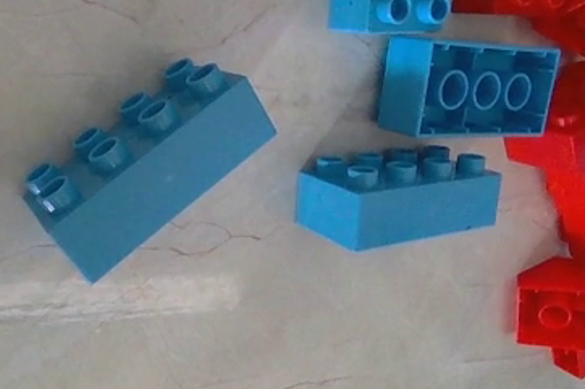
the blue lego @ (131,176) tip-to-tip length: 6.2cm
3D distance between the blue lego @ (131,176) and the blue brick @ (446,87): 12.1cm
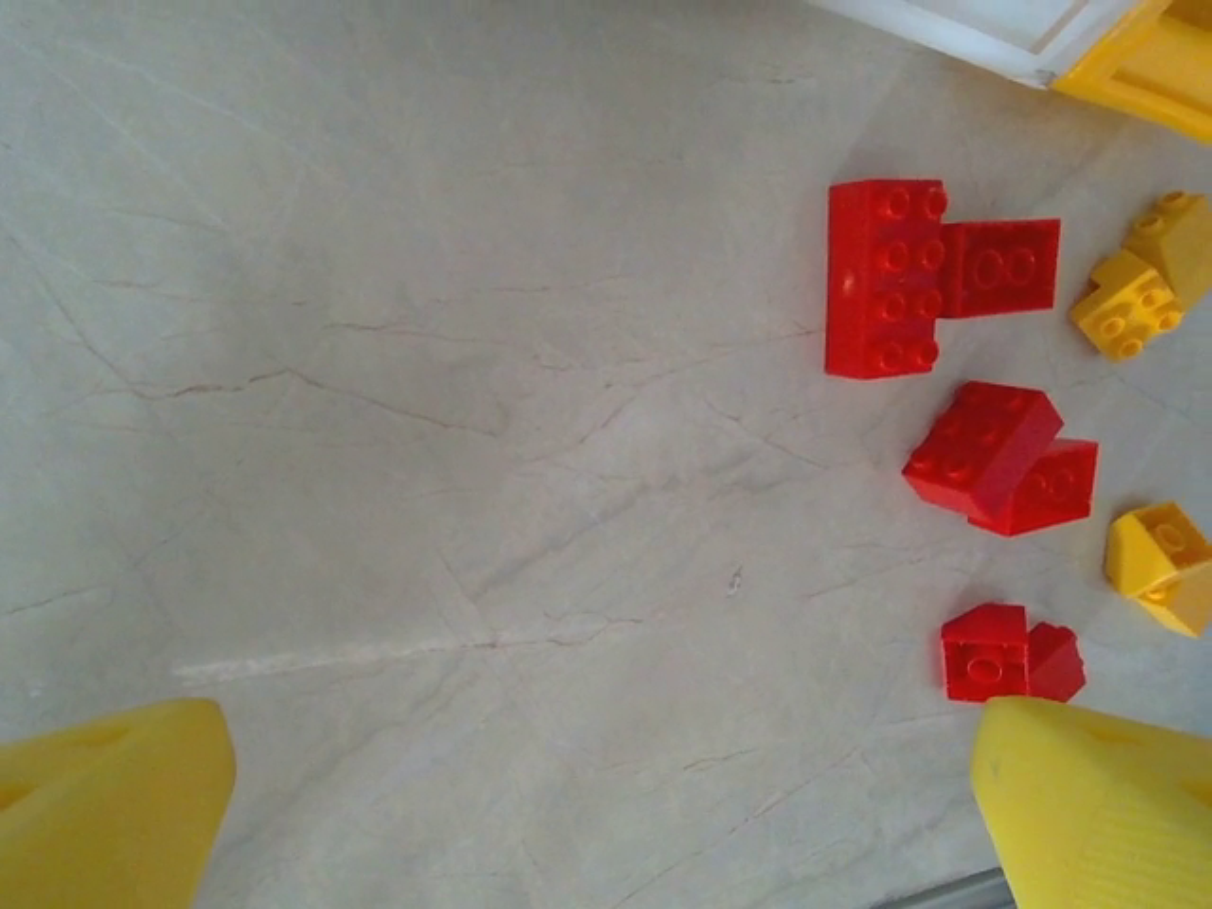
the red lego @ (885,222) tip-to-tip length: 6.1cm
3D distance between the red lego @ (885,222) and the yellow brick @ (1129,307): 13.4cm
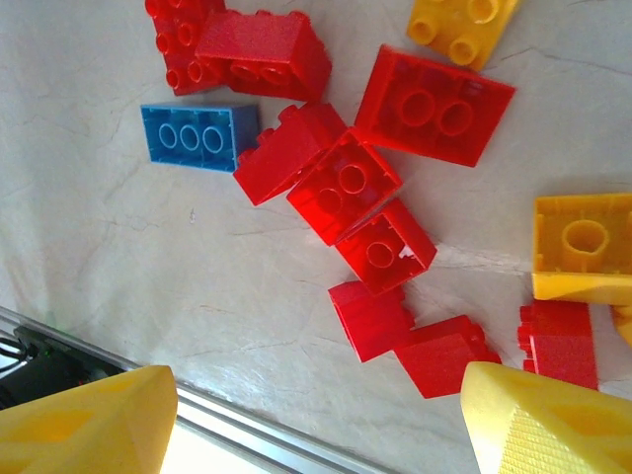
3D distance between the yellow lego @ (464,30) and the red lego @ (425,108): 2.7cm
